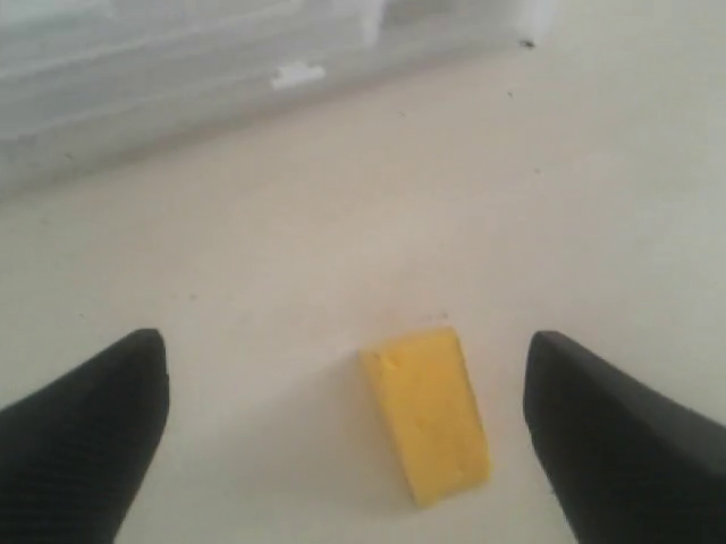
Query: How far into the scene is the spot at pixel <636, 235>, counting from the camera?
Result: 29.5 centimetres.
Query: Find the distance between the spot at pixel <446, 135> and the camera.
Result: 33.6 centimetres.
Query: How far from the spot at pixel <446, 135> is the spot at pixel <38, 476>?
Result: 29.6 centimetres.
